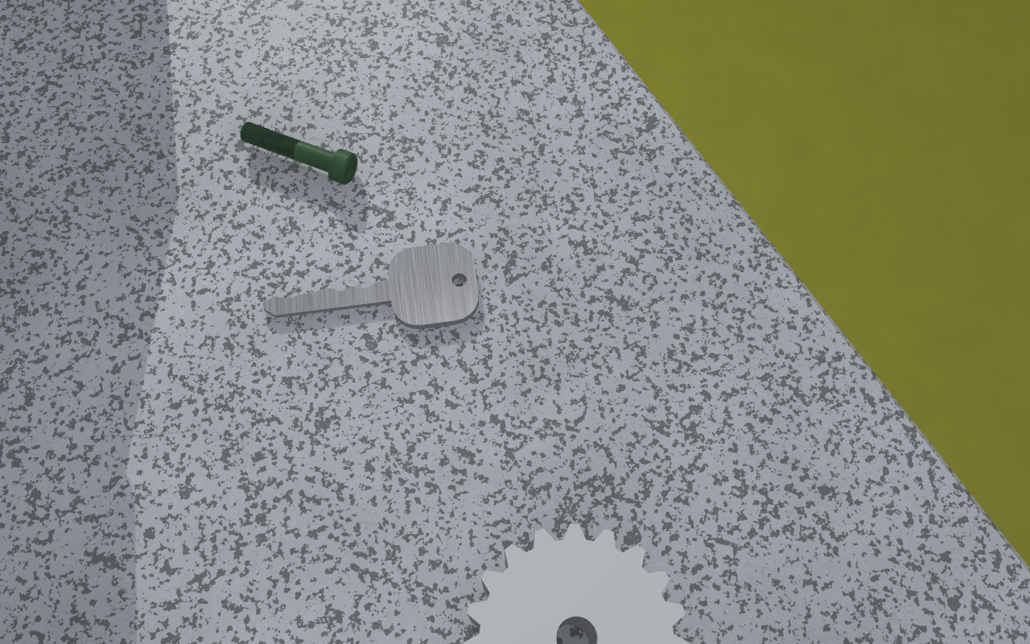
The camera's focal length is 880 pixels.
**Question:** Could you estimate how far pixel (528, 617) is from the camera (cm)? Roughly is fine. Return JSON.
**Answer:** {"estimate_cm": 19}

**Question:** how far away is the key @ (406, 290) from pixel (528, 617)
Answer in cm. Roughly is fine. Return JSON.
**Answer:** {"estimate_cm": 9}

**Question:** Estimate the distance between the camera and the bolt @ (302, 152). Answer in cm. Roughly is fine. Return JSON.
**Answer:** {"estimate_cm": 25}

